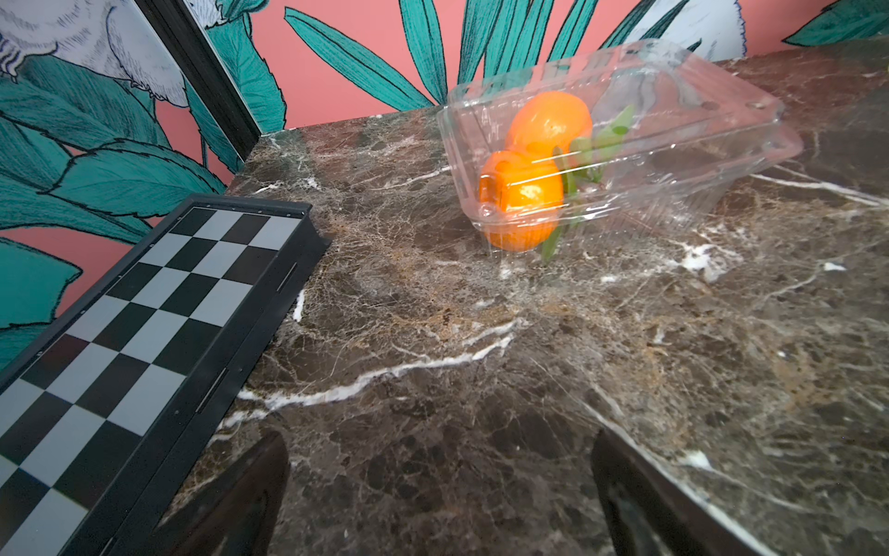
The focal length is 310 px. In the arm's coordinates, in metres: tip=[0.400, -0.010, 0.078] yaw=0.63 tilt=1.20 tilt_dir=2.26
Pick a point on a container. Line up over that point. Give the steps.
Container: pixel (594, 167)
Where the gripper would land: (459, 485)
Offset right in the image ~ 0.089 m
Offset up in the image ~ 0.129 m
Image right, in the arm's axes = (cos(yaw), sin(yaw)) = (cos(0.63), sin(0.63)) = (0.808, 0.589)
Image up, in the arm's axes = (-sin(yaw), cos(yaw)) = (-0.589, 0.808)
Move = offset right * image right + offset up * image up = 0.089 * (0.808, 0.589) + 0.129 * (-0.589, 0.808) = (-0.004, 0.157) m
Target = tip + move = (0.400, -0.010) + (-0.004, 0.157) = (0.396, 0.147) m
Distance to move = sqrt((-0.004)**2 + 0.157**2) = 0.157 m
Lined up before the move (within 0.02 m)? 0.157 >= 0.02, so no
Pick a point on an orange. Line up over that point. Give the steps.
Orange: pixel (520, 186)
Where the gripper would land: (459, 485)
Offset right in the image ~ 0.048 m
Offset up in the image ~ 0.121 m
Image right, in the arm's axes = (cos(yaw), sin(yaw)) = (cos(0.63), sin(0.63)) = (0.808, 0.589)
Image up, in the arm's axes = (-sin(yaw), cos(yaw)) = (-0.589, 0.808)
Move = offset right * image right + offset up * image up = 0.048 * (0.808, 0.589) + 0.121 * (-0.589, 0.808) = (-0.032, 0.126) m
Target = tip + move = (0.400, -0.010) + (-0.032, 0.126) = (0.368, 0.116) m
Distance to move = sqrt((-0.032)**2 + 0.126**2) = 0.130 m
Lined up before the move (within 0.02 m)? 0.130 >= 0.02, so no
